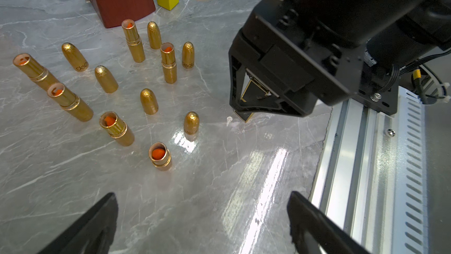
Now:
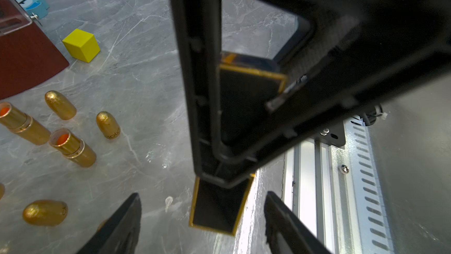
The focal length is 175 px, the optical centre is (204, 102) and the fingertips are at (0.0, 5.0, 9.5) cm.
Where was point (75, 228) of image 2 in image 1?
[163, 119]
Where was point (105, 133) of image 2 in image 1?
[185, 62]
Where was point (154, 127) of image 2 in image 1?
[220, 66]
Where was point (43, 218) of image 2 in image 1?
[149, 103]
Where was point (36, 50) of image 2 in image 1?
out of view
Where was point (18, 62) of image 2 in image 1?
out of view
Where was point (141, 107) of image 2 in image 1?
[210, 50]
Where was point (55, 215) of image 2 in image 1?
[152, 107]
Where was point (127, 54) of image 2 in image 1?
[200, 8]
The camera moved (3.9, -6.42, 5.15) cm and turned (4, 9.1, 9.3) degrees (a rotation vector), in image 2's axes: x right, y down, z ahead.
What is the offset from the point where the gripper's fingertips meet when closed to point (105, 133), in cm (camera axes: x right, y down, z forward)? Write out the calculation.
Same point in image 1: (185, 62)
Lens distortion: small, but non-square pixels can throw off triangulation
Depth ≈ 20.3 cm
Right of the camera ≈ -11.4 cm
Down from the camera ≈ 3.4 cm
Offset = (right, down, depth) - fingertips = (-11.4, 3.4, 20.3) - (0.0, 5.0, 9.5) = (-11.4, -1.6, 10.8) cm
Between the fingers? no
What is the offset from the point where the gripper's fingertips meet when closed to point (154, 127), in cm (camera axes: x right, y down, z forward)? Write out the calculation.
Same point in image 1: (220, 66)
Lens distortion: small, but non-square pixels can throw off triangulation
Depth ≈ 23.0 cm
Right of the camera ≈ -6.5 cm
Down from the camera ≈ 3.1 cm
Offset = (right, down, depth) - fingertips = (-6.5, 3.1, 23.0) - (0.0, 5.0, 9.5) = (-6.5, -1.9, 13.5) cm
Between the fingers? no
